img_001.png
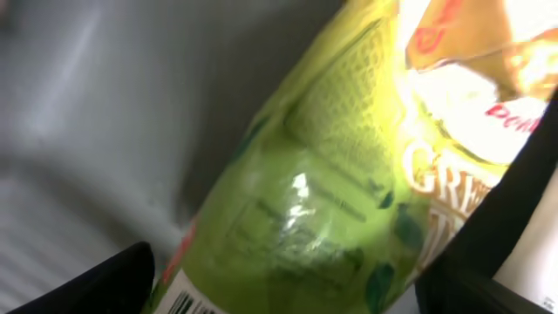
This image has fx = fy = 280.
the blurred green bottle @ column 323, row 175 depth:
69 millimeters
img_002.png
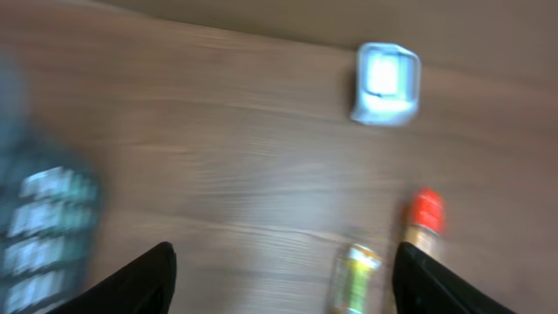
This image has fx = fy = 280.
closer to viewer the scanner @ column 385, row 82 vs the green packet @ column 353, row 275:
the green packet
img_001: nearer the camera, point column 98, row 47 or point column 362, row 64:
point column 362, row 64
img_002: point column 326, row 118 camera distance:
547 millimeters
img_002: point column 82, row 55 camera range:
521 millimeters
